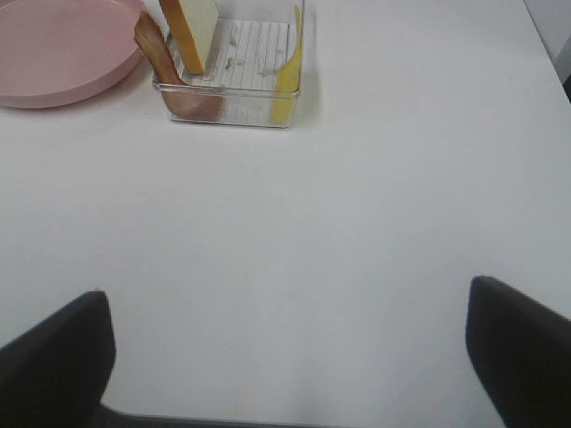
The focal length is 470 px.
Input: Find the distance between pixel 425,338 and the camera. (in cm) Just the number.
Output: 33.9
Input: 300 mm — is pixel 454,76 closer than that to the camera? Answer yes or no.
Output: No.
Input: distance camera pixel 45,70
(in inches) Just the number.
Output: 18.7
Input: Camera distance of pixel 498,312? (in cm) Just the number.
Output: 10.6
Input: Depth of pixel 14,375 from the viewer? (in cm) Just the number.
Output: 8.1
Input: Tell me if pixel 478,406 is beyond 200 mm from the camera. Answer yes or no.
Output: Yes.
